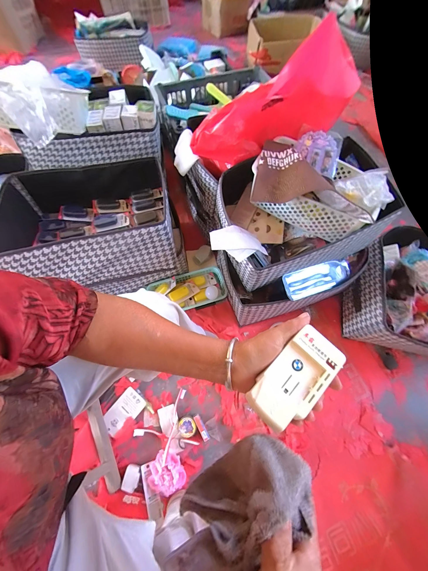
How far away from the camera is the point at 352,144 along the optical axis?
643 millimetres

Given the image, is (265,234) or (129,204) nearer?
(265,234)

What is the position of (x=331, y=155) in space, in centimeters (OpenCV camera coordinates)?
(30.4, -33.6, 58.5)

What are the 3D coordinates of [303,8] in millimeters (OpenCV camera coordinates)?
(625, -1928, 1576)

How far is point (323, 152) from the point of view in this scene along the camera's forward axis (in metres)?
0.588

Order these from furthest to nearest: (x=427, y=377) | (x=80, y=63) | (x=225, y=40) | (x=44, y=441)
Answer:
(x=225, y=40) > (x=80, y=63) > (x=427, y=377) > (x=44, y=441)

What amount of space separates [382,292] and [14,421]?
774mm

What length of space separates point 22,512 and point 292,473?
8.84 inches

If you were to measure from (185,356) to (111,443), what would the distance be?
56.3cm

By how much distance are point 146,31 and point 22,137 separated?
1.536 meters

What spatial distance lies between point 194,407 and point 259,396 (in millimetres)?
513

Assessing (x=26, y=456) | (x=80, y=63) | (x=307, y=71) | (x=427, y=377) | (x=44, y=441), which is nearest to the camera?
(x=26, y=456)

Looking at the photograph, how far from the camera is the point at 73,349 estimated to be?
0.254 metres

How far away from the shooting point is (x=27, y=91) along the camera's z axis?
53.1 cm

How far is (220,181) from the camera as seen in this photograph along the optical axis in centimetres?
57.7

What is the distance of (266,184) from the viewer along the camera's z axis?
50.3 centimetres

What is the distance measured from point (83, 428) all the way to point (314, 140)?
1009 mm

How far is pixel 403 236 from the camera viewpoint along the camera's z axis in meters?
0.752

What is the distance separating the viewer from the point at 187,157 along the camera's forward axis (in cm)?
66.5

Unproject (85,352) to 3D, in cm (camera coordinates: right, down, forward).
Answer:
(-14.7, 7.6, 25.9)

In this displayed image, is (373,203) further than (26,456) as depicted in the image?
Yes

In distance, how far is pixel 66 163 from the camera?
0.726 metres
